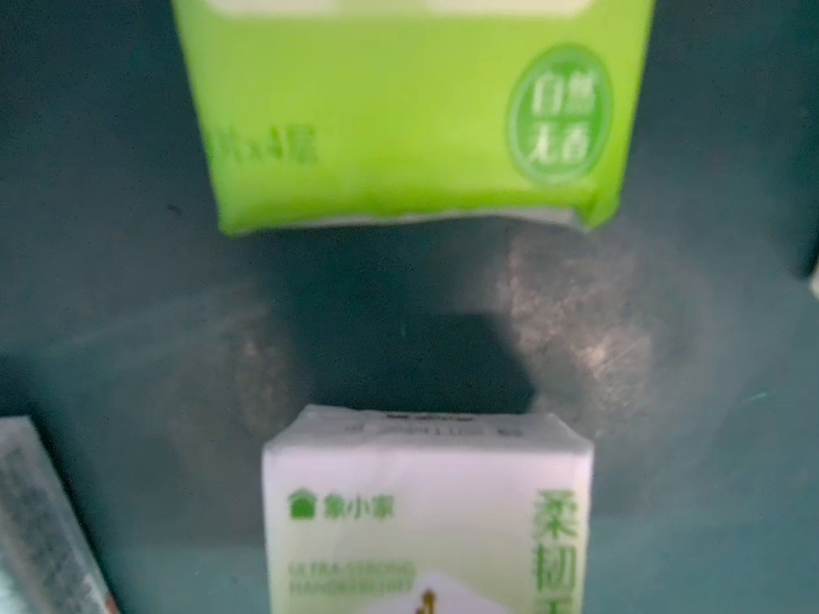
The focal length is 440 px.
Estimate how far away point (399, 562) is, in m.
0.07
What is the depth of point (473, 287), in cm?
8.5
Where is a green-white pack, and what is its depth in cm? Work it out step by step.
Location: (427, 574)
Edges: (268, 570), (584, 570)
Span in pixels = 584 − 268 = 316 px
Real span ≈ 4.8 cm
Distance = focal length × real span / span in pixels = 440 × 4.8 / 316 = 6.7 cm
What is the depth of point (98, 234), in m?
0.08
